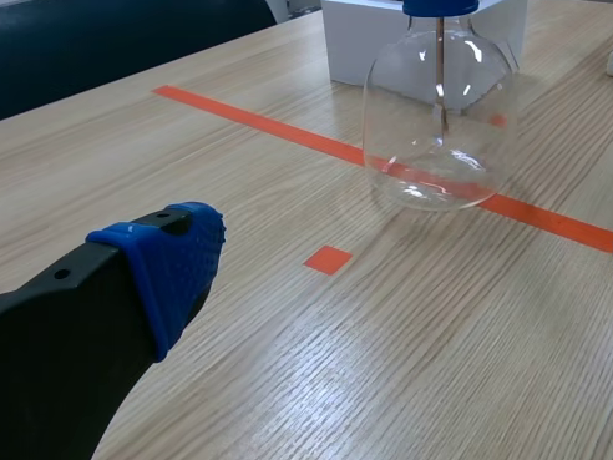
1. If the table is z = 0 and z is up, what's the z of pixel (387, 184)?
Approximately 2.3cm.
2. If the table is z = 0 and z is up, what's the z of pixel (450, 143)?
Approximately 5.3cm.
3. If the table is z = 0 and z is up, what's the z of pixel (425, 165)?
Approximately 4.1cm.
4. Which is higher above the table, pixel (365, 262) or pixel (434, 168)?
Pixel (434, 168).
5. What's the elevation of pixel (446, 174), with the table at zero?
Approximately 3.6cm.
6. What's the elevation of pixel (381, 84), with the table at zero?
Approximately 7.8cm.
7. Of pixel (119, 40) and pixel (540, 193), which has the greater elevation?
Pixel (119, 40).
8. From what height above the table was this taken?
Approximately 17.3cm.
